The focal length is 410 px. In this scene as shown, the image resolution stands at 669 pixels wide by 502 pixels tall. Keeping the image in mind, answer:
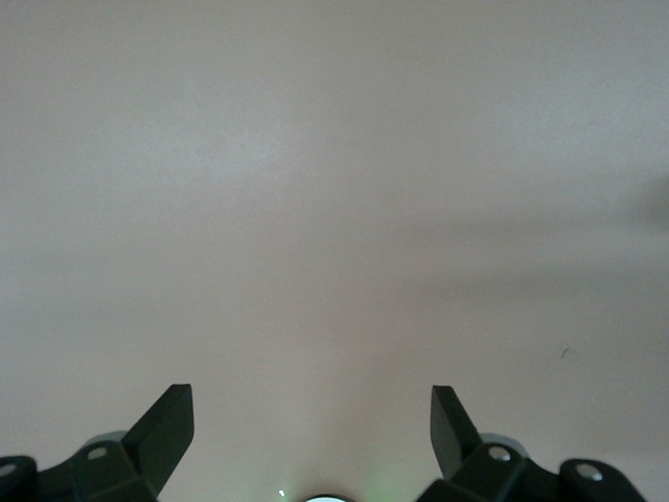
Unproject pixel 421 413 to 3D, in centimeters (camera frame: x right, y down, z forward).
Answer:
(13.6, 25.5, 65.2)

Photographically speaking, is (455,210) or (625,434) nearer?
(455,210)

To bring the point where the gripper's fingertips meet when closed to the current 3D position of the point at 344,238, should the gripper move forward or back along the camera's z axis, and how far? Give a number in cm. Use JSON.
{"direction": "forward", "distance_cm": 44.1}

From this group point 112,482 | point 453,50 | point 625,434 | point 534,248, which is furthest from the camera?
point 625,434

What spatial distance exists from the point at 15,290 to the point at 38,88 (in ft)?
1.042

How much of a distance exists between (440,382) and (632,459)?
0.336 meters

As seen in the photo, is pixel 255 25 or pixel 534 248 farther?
pixel 534 248

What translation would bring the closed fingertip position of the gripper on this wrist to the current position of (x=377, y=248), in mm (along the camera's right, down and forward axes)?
(70, -73, 441)

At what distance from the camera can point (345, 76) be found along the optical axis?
562 millimetres

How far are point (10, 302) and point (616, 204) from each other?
0.945 meters

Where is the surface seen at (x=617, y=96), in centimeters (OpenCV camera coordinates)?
(38.1, -21.6, 54.7)

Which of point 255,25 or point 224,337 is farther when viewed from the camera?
point 224,337

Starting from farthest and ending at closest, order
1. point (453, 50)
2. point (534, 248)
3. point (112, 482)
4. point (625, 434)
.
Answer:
point (625, 434)
point (534, 248)
point (453, 50)
point (112, 482)

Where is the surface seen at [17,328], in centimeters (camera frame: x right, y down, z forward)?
(-52.8, 12.1, 66.1)

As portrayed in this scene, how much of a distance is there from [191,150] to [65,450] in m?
0.570

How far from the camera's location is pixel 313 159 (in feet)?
1.921

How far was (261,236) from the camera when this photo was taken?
61.1 cm

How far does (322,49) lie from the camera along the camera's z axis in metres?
0.557

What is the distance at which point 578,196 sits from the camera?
574 mm

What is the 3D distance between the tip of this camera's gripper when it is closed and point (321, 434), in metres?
0.556

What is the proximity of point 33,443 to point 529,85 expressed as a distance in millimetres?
983

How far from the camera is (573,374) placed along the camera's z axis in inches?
24.61

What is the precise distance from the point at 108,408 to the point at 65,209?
0.337m

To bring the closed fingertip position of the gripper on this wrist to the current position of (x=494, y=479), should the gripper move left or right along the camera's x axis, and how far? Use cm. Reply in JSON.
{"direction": "right", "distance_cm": 4.8}

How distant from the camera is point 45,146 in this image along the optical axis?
60.2 cm

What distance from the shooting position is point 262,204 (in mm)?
602

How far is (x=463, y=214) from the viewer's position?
588 mm
